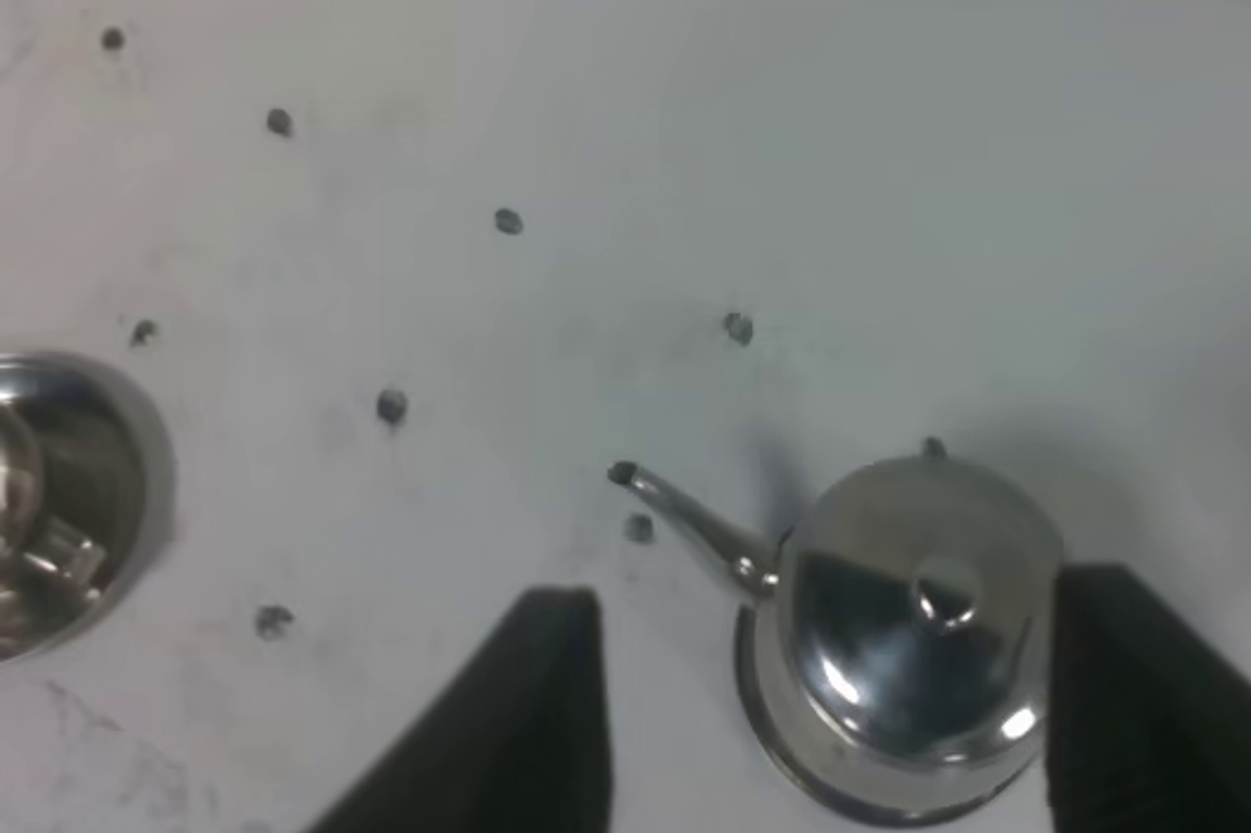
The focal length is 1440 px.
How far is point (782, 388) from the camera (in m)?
0.459
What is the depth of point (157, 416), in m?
0.450
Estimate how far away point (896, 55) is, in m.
0.505
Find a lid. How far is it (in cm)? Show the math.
Pixel: (919, 570)
Edge pixels: (899, 756), (933, 459)
Apparent span = sqrt((933 - 899)^2 + (756 - 459)^2) = 299 px
True span: about 7.0 cm
Depth = focal length * true span / apparent span = 1440 * 7.0 / 299 = 33.7 cm
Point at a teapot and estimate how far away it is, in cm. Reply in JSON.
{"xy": [893, 620], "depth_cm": 33.2}
